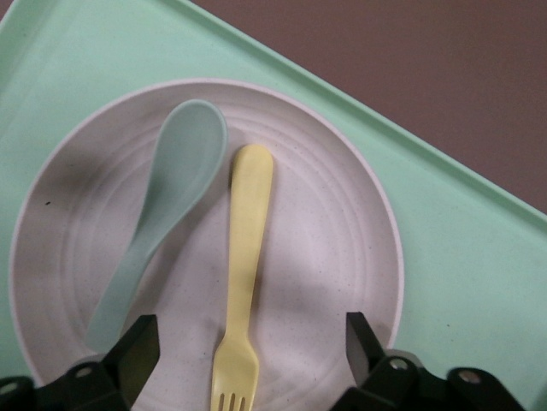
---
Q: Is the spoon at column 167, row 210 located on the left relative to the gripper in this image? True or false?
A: True
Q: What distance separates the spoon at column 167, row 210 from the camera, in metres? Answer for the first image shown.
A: Around 0.174m
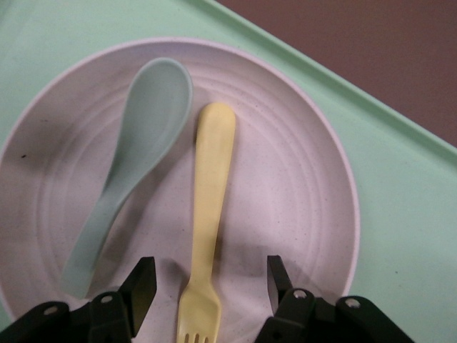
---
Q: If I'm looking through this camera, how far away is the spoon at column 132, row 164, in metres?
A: Around 0.154m
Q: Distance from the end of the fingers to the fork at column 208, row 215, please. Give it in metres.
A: Around 0.036m
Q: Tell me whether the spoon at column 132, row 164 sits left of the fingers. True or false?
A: True
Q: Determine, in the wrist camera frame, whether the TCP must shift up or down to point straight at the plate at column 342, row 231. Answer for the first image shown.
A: Up
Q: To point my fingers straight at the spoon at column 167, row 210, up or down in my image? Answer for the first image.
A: Up
